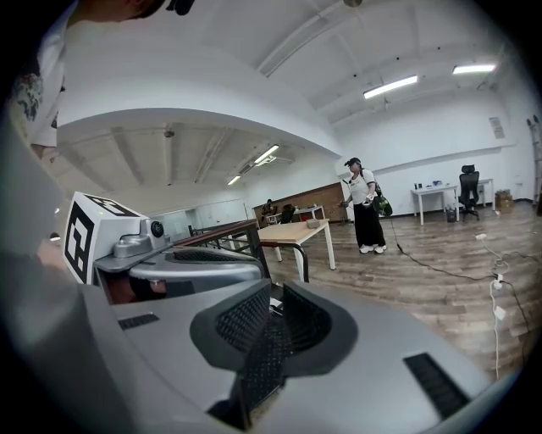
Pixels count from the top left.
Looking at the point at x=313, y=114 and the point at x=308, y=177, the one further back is the point at x=308, y=177.
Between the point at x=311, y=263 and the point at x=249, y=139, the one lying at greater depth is the point at x=249, y=139.
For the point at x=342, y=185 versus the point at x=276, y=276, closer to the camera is the point at x=276, y=276.
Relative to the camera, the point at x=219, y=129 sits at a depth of 2.92 m.
